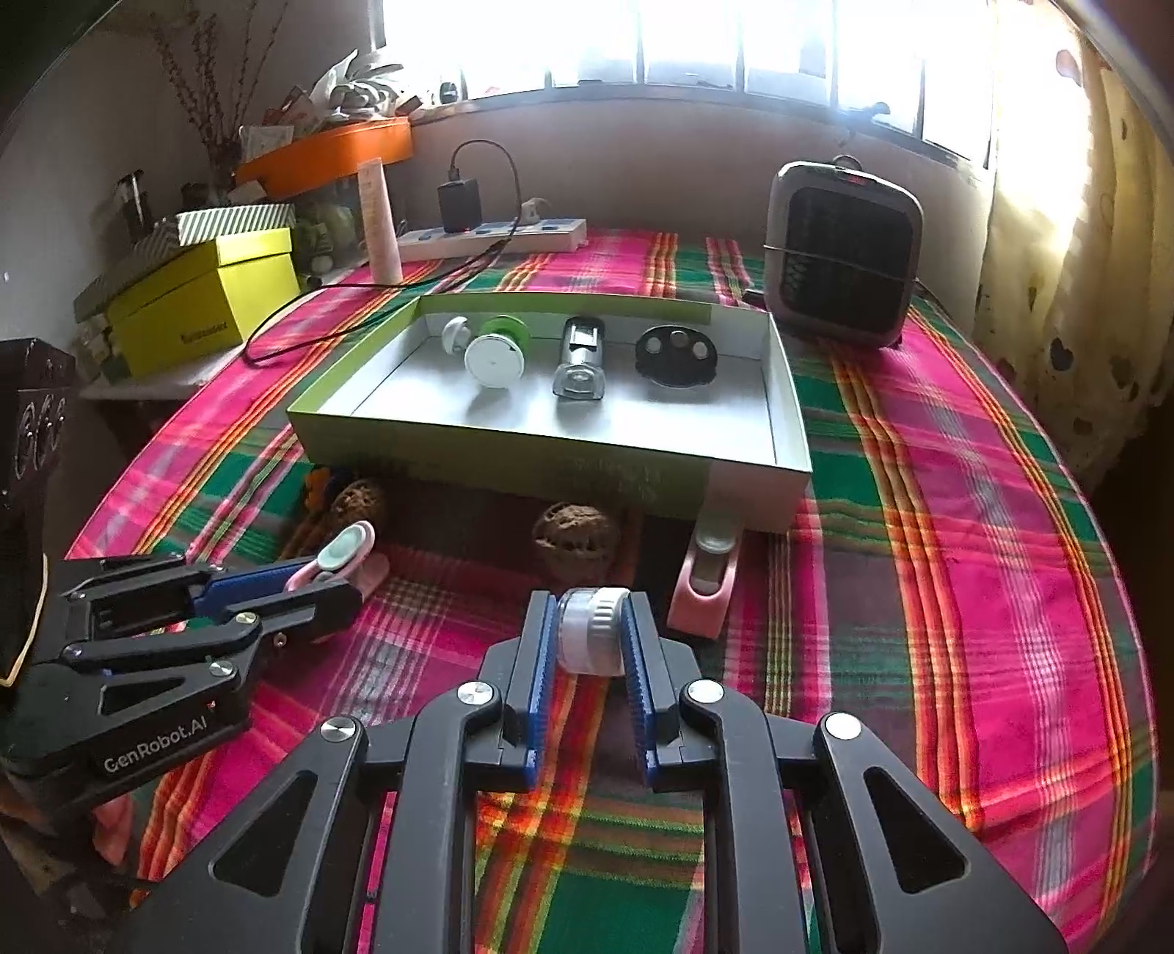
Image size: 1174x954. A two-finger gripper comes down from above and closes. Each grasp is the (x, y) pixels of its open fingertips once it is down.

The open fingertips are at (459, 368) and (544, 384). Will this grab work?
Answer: Yes

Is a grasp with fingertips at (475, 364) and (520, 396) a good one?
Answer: Yes

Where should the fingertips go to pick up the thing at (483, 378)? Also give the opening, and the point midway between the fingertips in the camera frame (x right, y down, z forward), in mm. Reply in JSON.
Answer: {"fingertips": [[451, 376], [546, 380]], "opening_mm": 59, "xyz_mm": [-50, -65, 249]}

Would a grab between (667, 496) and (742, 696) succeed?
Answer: No

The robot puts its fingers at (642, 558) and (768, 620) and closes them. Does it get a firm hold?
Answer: Yes

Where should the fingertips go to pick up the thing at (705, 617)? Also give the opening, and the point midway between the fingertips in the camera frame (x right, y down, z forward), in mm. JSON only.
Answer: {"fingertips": [[649, 571], [756, 597]], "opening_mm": 40, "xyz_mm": [42, 33, 154]}

